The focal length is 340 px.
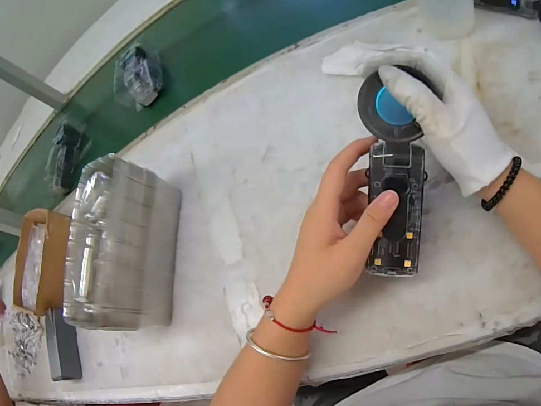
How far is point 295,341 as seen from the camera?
0.895 feet

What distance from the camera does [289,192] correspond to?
15.03 inches

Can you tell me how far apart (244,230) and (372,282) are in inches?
6.26

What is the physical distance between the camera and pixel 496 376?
1.091 ft

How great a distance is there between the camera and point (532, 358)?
31.0 centimetres

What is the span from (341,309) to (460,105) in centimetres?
21.1

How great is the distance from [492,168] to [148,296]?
1.245ft

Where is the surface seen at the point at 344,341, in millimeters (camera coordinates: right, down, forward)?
(67, 130, 298)

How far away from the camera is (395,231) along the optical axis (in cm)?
26.1

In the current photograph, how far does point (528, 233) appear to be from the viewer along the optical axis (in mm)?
211

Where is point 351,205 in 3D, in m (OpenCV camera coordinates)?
(0.069, 0.002, 0.287)

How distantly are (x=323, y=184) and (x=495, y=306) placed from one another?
0.18 meters

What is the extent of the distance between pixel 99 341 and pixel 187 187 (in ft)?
0.98

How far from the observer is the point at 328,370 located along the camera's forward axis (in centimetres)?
30.1

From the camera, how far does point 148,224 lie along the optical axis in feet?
1.33

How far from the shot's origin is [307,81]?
423 mm

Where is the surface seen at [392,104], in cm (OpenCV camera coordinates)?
(8.3, -7.2, 22.6)
